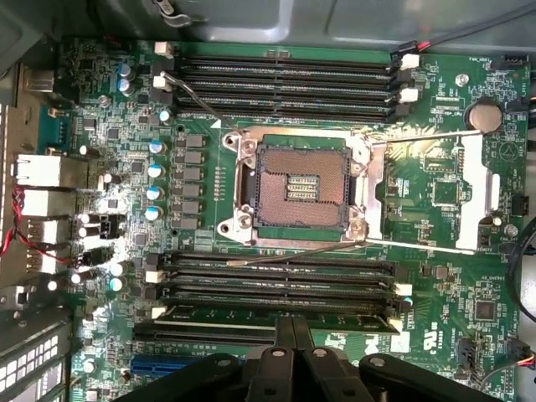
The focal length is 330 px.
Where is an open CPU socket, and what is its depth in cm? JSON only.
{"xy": [299, 182], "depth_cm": 21.0}
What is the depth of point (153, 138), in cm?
21.1
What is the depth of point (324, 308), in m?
0.208
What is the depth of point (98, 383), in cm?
21.1
